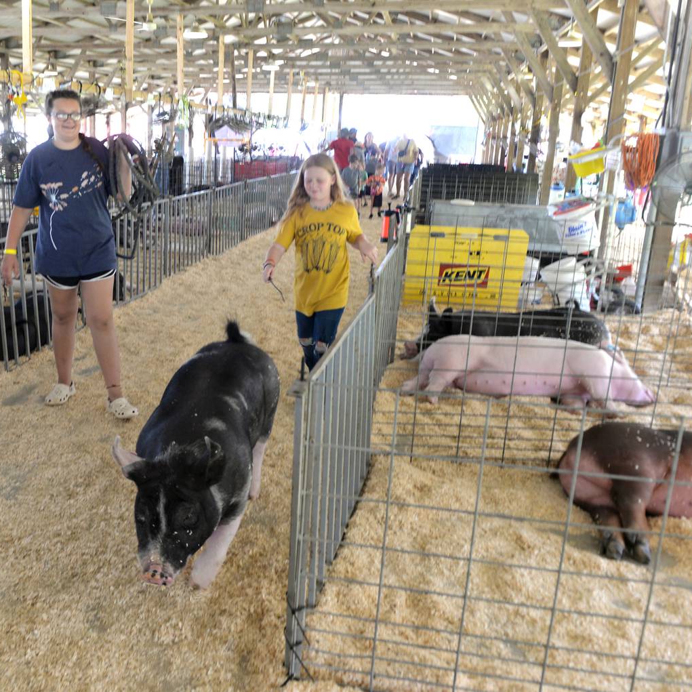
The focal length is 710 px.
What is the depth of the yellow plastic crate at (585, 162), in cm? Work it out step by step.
Opposite edges: (568, 160), (605, 160)
Actual span ≈ 28.9 cm
Apparent span = 605 - 568 = 37 px
Depth = focal length · actual span / apparent span = 710 · 28.9 / 37 = 554.6 cm
